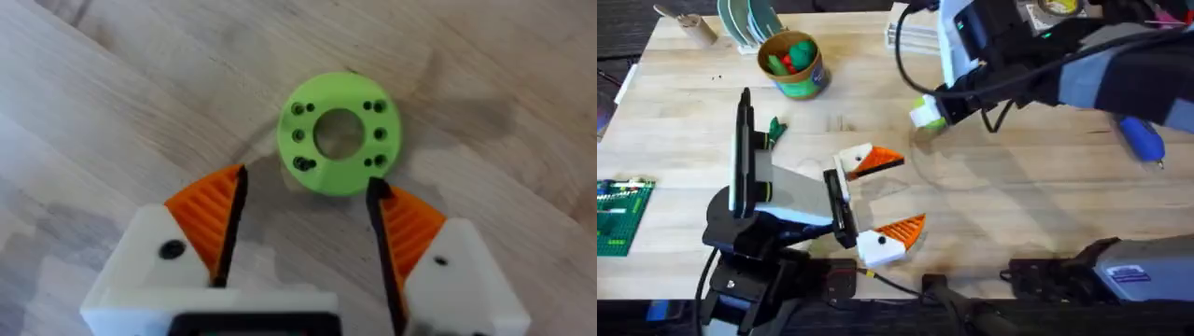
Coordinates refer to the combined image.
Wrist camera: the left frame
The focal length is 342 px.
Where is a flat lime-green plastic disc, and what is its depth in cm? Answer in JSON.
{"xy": [340, 89], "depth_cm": 23.8}
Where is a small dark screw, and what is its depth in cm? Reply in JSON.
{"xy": [301, 165], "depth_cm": 24.8}
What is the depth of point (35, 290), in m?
0.285
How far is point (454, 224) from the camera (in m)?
0.164
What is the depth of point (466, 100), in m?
0.251
